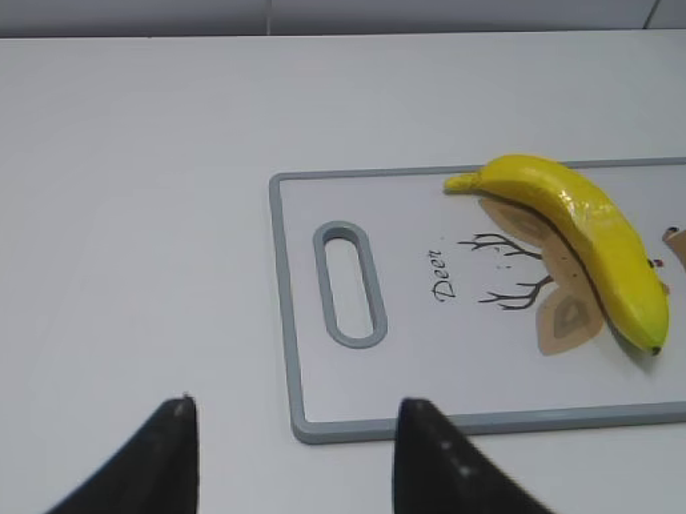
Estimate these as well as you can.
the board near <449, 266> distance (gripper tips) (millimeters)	362
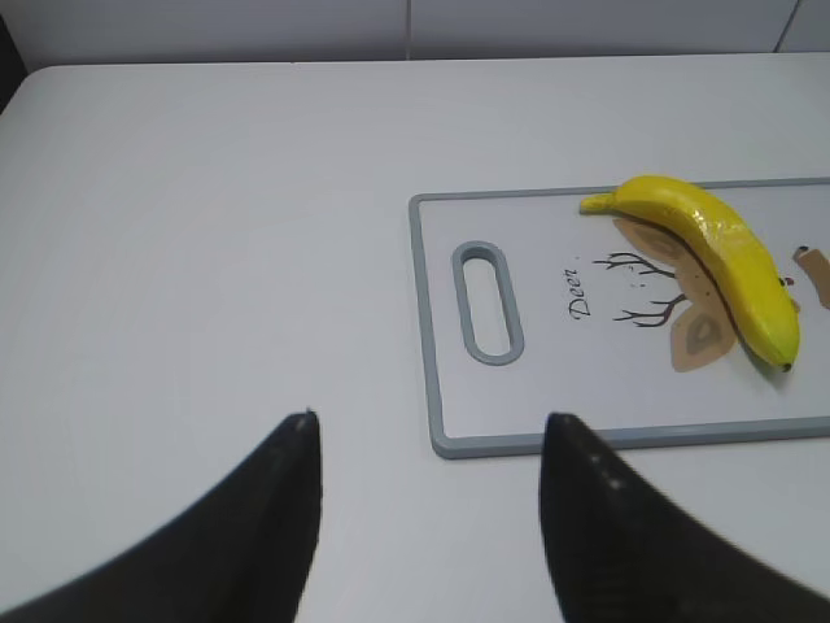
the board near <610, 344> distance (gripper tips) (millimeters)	331
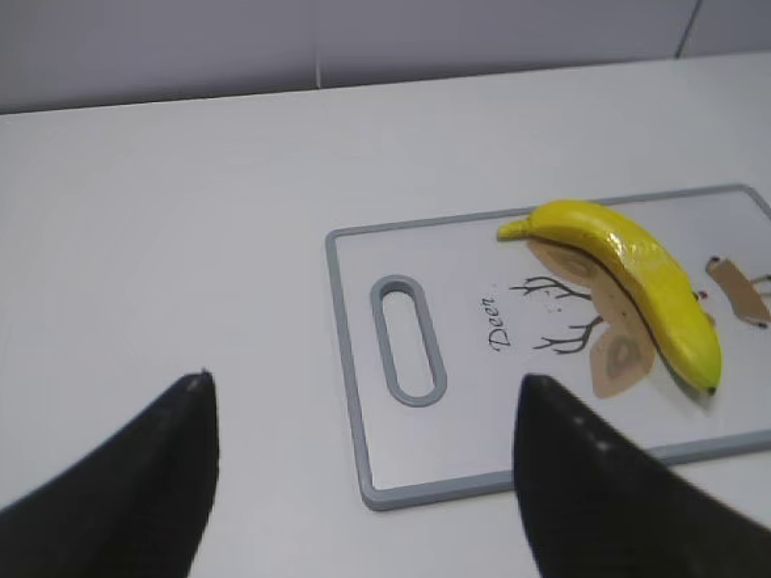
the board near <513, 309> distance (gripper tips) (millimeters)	371
